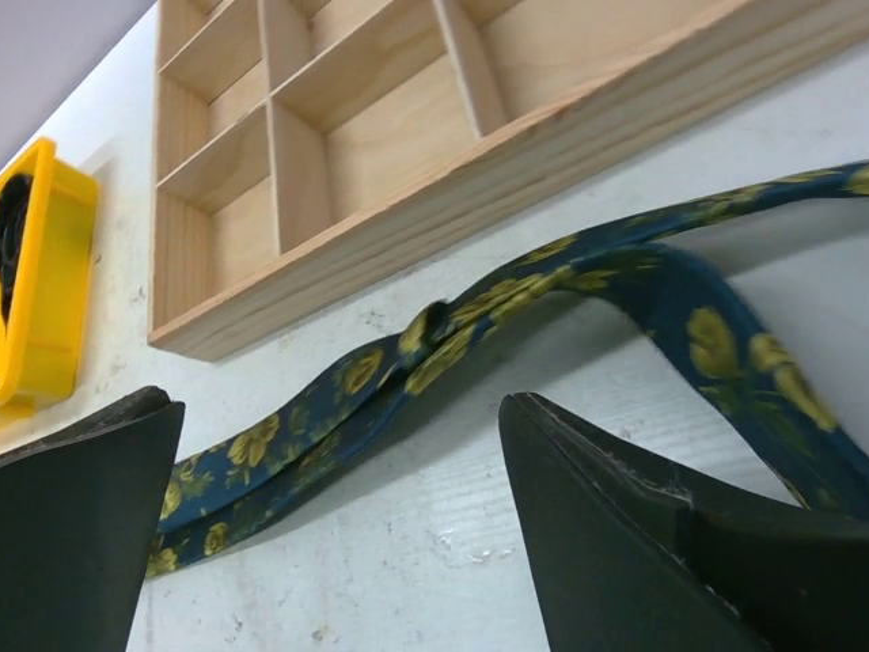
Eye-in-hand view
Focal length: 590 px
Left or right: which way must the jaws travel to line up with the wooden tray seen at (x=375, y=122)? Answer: right
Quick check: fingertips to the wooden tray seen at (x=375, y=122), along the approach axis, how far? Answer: 22.5 cm
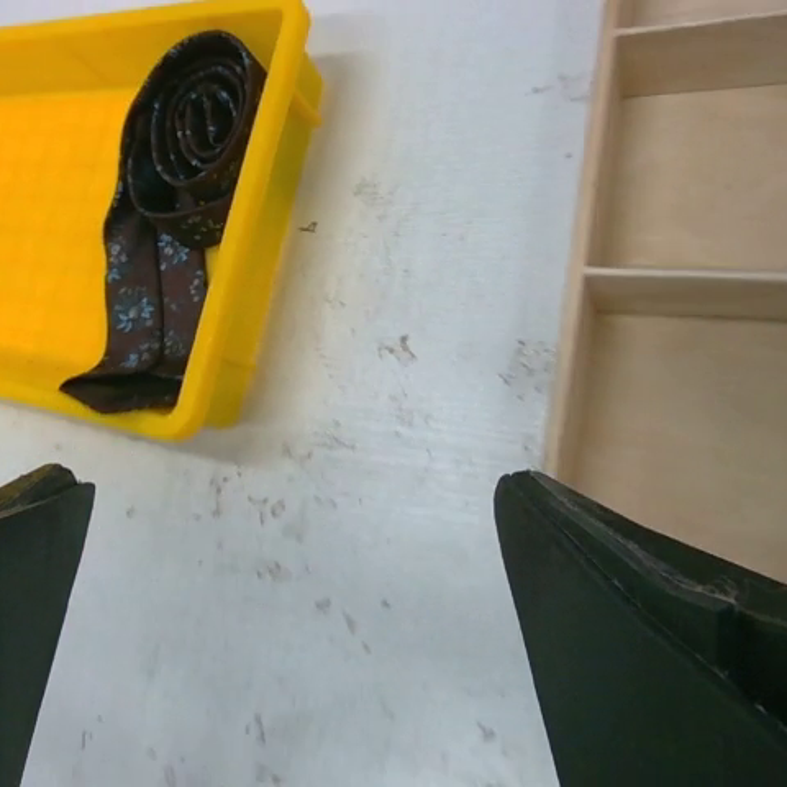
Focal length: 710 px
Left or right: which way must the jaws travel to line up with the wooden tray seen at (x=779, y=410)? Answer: right
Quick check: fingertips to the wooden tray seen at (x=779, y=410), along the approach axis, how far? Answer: 9.6 cm
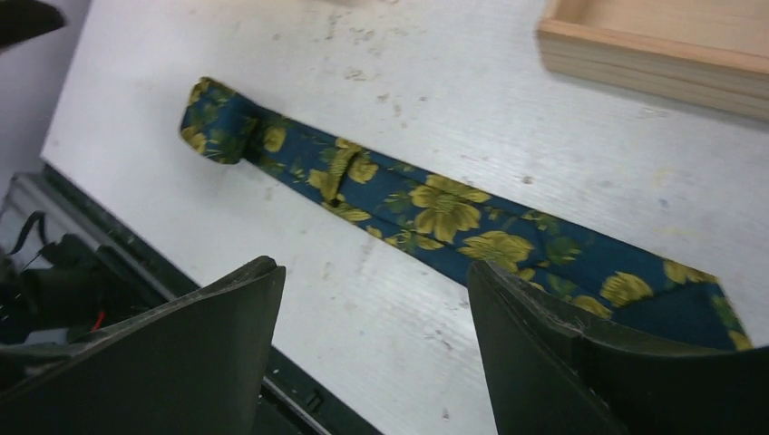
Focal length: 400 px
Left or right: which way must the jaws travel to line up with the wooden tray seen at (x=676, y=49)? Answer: right
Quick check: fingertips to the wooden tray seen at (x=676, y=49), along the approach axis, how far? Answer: 8.4 cm
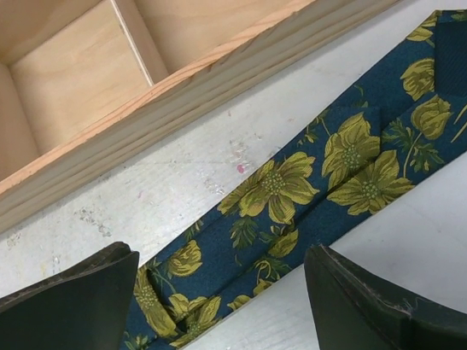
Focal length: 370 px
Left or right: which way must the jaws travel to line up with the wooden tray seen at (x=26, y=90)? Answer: left
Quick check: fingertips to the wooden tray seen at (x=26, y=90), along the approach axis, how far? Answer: 15.5 cm
